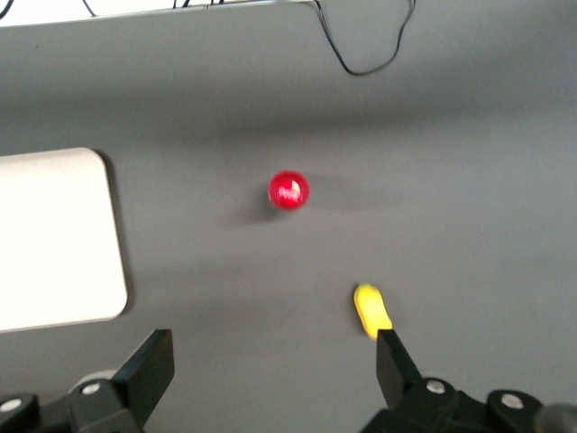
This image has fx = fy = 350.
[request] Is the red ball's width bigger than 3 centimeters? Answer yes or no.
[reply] Yes
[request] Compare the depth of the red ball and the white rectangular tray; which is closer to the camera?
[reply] The red ball
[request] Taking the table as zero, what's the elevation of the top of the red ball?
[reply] 12.1 centimeters
